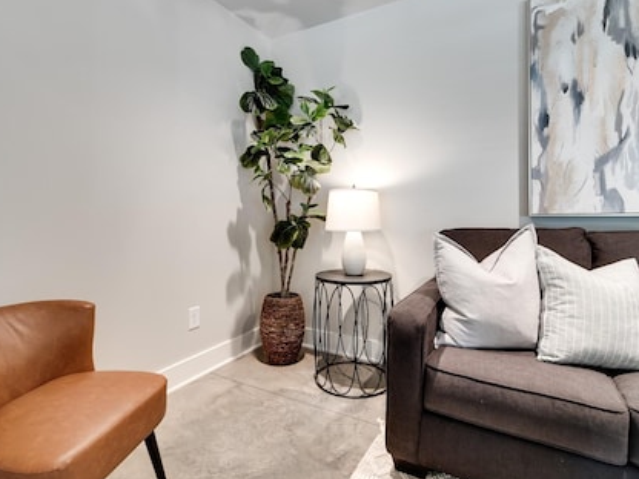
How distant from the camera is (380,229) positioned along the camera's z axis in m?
2.31

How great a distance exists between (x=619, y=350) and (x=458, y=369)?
1.94 feet

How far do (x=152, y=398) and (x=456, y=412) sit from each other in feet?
3.55

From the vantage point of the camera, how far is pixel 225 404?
76.2 inches

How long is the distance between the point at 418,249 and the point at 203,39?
2.00 m

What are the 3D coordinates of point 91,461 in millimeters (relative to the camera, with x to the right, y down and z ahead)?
(-624, 599, 1004)

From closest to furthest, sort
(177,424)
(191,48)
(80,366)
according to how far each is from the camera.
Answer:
(80,366), (177,424), (191,48)

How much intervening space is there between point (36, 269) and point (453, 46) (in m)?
2.55

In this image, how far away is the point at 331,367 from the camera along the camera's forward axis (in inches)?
94.8

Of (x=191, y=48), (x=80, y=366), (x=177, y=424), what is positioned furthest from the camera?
(x=191, y=48)

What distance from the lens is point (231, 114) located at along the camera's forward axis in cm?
240

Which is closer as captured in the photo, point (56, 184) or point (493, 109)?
point (56, 184)

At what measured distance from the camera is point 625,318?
4.29ft

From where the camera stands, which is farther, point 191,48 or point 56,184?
point 191,48

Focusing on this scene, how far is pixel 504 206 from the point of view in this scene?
6.57 feet

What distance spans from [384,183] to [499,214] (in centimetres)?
75

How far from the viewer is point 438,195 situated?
86.4 inches

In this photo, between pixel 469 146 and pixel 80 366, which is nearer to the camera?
pixel 80 366

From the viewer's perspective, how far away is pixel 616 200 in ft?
5.61

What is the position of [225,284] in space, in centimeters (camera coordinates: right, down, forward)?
(-66, 30, 244)

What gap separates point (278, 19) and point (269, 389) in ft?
8.40

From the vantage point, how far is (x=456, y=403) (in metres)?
1.29

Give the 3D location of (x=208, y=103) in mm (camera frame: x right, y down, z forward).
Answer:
(-743, -926, 2226)
